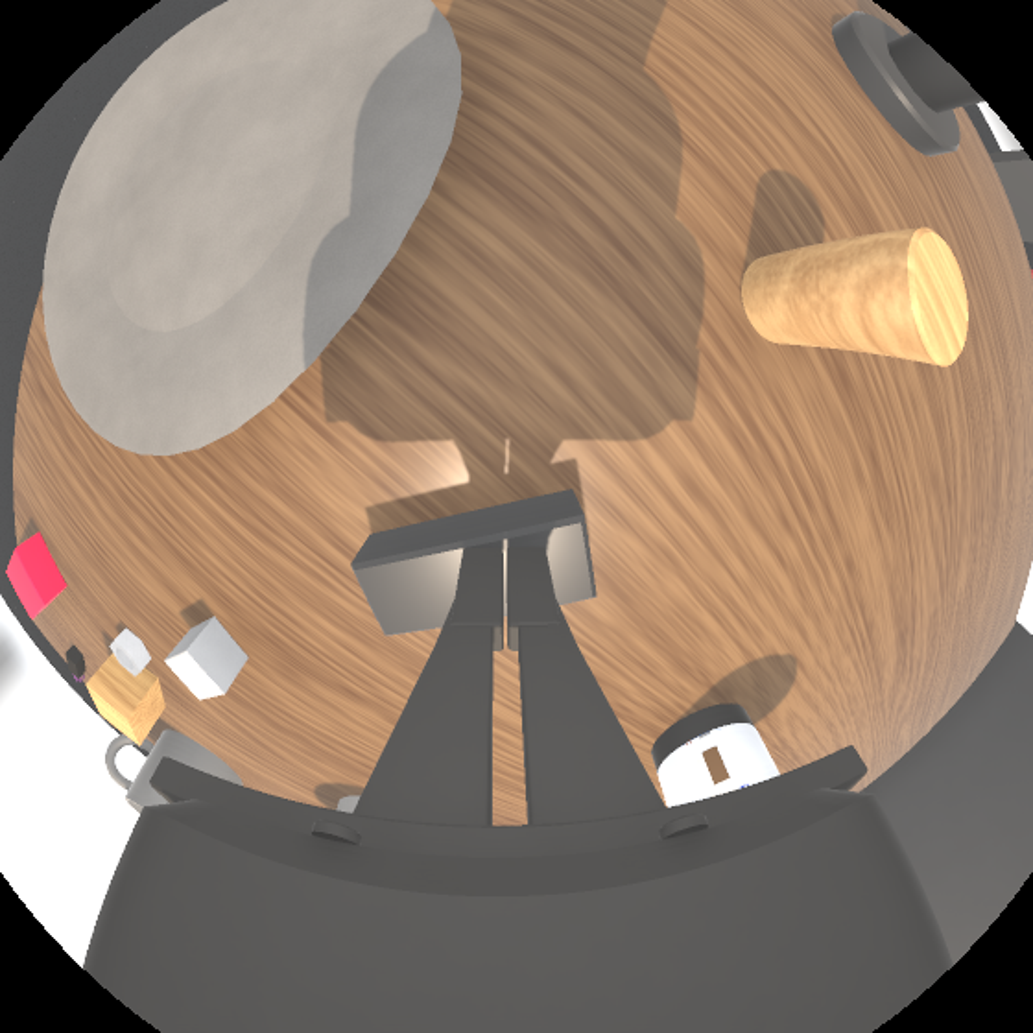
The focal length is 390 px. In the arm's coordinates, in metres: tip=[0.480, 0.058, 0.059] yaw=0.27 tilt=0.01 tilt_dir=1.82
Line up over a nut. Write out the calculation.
Nut: at (133, 650)
Spot straight below the gripper: (504, 558)
Error right in the picture ≈ -0.224 m
Error up in the picture ≈ -0.078 m
Picture right, in the arm's axes = (cos(yaw), sin(yaw)) = (cos(0.27), sin(0.27)) = (0.964, 0.267)
Picture up, in the arm's axes = (-sin(yaw), cos(yaw)) = (-0.267, 0.964)
Move = error right × picture right + error up × picture up = -0.224 × (0.964, 0.267) + (-0.078) × (-0.267, 0.964) = (-0.195, -0.135) m
Target = tip + move = (0.480, 0.058) + (-0.195, -0.135) = (0.285, -0.077) m
Length of the move = √((-0.195)² + (-0.135)²) = 0.237 m
Lined up before moving (within 0.02 m)? 0.237 ≥ 0.02, so no
